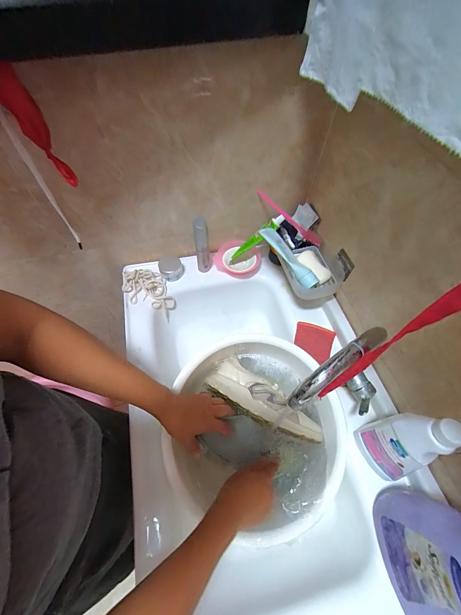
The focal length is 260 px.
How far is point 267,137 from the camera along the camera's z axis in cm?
51.8

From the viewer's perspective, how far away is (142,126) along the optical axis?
0.443m

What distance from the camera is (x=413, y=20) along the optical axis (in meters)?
0.199

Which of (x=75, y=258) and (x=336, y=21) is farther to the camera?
(x=75, y=258)

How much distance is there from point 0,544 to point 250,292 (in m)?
0.620

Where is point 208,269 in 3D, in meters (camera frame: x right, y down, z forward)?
(-0.060, -0.103, 0.709)

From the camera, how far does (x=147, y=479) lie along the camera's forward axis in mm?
443

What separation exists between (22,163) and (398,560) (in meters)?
0.844

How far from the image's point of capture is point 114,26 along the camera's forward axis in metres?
0.319

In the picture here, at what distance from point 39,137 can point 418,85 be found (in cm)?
47.6

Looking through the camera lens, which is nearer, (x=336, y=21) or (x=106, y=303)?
(x=336, y=21)

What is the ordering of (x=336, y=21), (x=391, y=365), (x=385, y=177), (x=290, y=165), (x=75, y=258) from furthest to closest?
1. (x=75, y=258)
2. (x=290, y=165)
3. (x=391, y=365)
4. (x=385, y=177)
5. (x=336, y=21)

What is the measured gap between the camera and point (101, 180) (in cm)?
50.2

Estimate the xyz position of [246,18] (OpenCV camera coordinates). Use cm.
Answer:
(2.7, -46.5, 42.0)

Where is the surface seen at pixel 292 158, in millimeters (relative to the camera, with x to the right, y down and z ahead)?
(129, -310, 544)

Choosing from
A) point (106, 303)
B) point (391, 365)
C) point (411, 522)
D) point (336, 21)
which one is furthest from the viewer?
point (106, 303)

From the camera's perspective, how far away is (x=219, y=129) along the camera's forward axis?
49.4 centimetres

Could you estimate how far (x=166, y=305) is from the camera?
675mm

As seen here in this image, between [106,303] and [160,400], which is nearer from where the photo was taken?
[160,400]

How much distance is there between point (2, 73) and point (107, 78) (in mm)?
116

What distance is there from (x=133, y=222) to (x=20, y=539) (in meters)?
0.543

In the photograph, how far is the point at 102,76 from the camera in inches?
13.69

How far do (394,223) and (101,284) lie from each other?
0.704 metres
